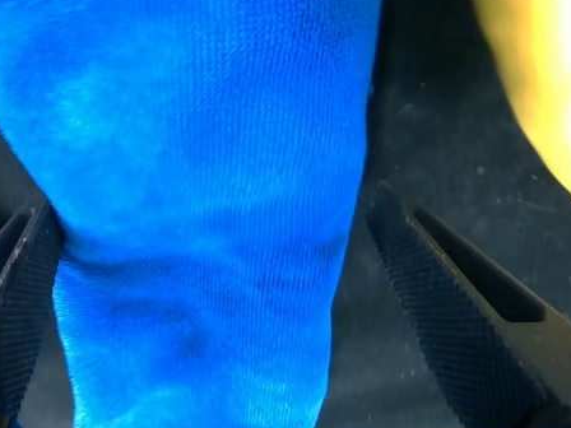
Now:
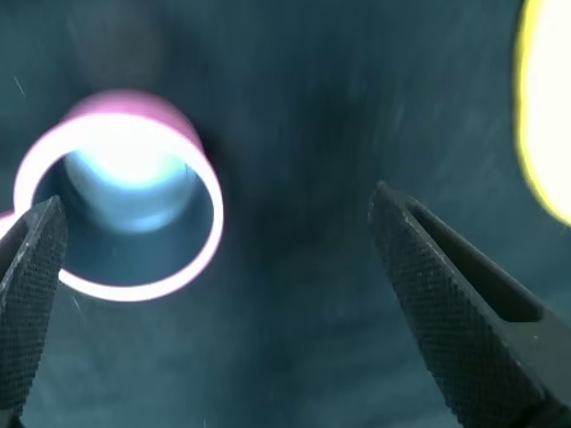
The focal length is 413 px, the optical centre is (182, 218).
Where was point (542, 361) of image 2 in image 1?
on the gripper
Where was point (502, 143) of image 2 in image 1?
[495, 131]
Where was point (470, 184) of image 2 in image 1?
[453, 207]
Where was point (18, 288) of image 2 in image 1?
on the gripper
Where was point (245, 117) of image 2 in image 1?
[21, 180]
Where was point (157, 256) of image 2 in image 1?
out of view
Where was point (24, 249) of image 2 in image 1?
on the gripper
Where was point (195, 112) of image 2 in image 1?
out of view
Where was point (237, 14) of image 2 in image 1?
out of view
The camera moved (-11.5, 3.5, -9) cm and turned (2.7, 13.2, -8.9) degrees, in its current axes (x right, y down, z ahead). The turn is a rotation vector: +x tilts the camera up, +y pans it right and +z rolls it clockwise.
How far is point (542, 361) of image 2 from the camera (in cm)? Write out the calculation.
Same point in image 1: it moves with the camera, so can't triangulate
Depth ≈ 6.6 cm
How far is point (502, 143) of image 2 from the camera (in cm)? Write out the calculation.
Same point in image 1: (495, 131)
Lens distortion: small
Corrected for the turn = (495, 131) rotated by (-2.7, -13.2, 8.9) degrees = (371, 197)
Parallax in x = 371 − 502 = -131 px
Pixels from centre = 371 − 182 = 189 px
Depth = (focal length × move right − pixels from centre × move ahead) ÷ parallax = (413 × (-11.5) − 189 × (-9)) ÷ (-131) = (-4749.5 − (-1701)) ÷ (-131) = -3048.5 ÷ (-131) = 23.3 cm
